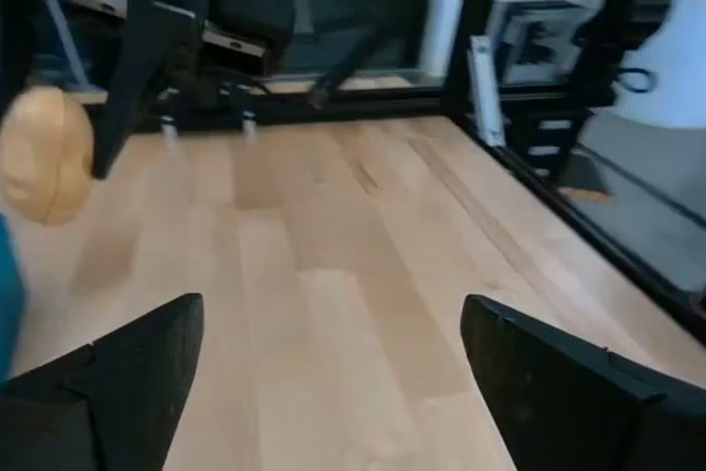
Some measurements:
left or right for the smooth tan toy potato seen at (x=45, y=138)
Hmm, left.
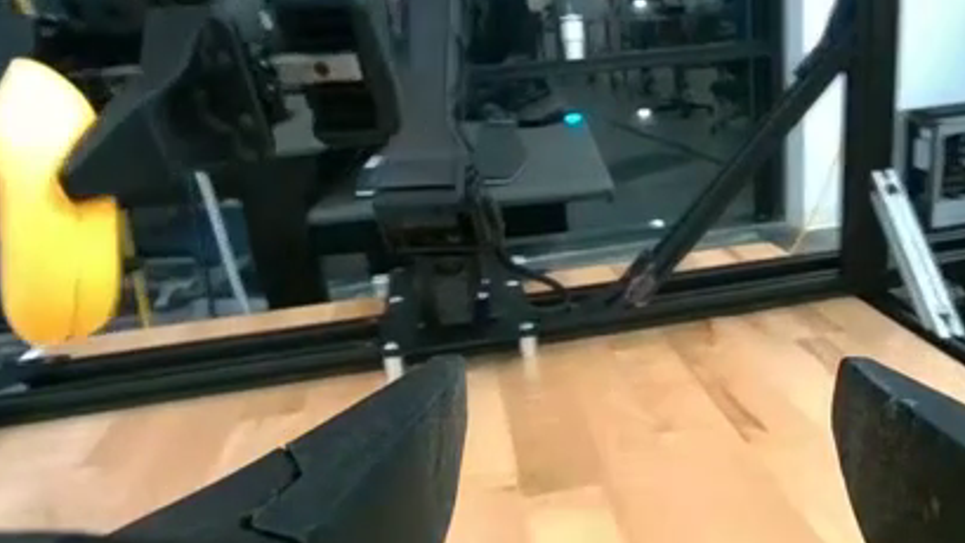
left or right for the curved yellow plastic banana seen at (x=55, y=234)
Hmm, left.
